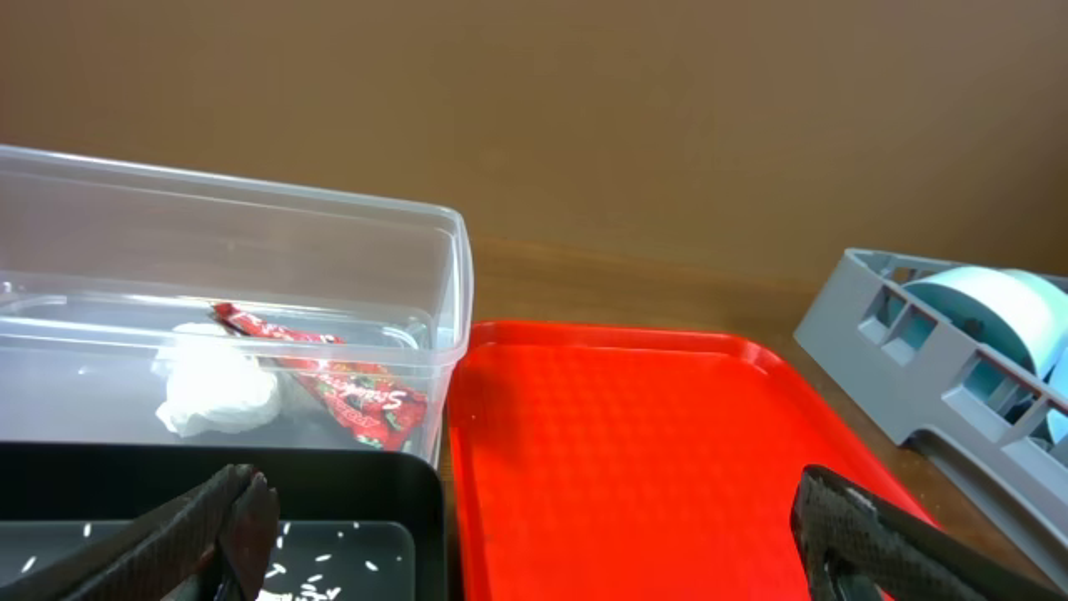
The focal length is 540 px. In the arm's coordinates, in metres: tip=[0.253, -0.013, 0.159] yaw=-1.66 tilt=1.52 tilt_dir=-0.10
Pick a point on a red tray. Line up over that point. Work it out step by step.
Red tray: at (636, 434)
Spot straight below the gripper: below the picture
Offset right in the picture ≈ 0.106 m
Offset up in the picture ≈ 0.217 m
Picture right, in the arm's axes = (cos(yaw), sin(yaw)) = (cos(-1.66), sin(-1.66)) = (-0.089, -0.996)
Picture up, in the arm's axes = (-sin(yaw), cos(yaw)) = (0.996, -0.089)
Move = offset right * picture right + offset up * picture up = 0.106 * (-0.089, -0.996) + 0.217 * (0.996, -0.089) = (0.207, -0.125) m
Goal = tip + move = (0.253, -0.013) + (0.207, -0.125) = (0.460, -0.138) m
Length of the move = sqrt(0.207^2 + (-0.125)^2) = 0.242 m
Lined up before the move (within 0.02 m)? 0.242 >= 0.02, so no
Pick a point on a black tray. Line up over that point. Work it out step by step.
Black tray: at (364, 494)
Spot straight below the gripper: below the picture
Offset right in the picture ≈ -0.055 m
Offset up in the picture ≈ 0.123 m
Picture right, in the arm's axes = (cos(yaw), sin(yaw)) = (cos(-1.66), sin(-1.66)) = (-0.089, -0.996)
Picture up, in the arm's axes = (-sin(yaw), cos(yaw)) = (0.996, -0.089)
Move = offset right * picture right + offset up * picture up = -0.055 * (-0.089, -0.996) + 0.123 * (0.996, -0.089) = (0.127, 0.044) m
Goal = tip + move = (0.253, -0.013) + (0.127, 0.044) = (0.380, 0.031) m
Length of the move = sqrt(0.127^2 + 0.044^2) = 0.134 m
Lined up before the move (within 0.02 m)? 0.134 >= 0.02, so no
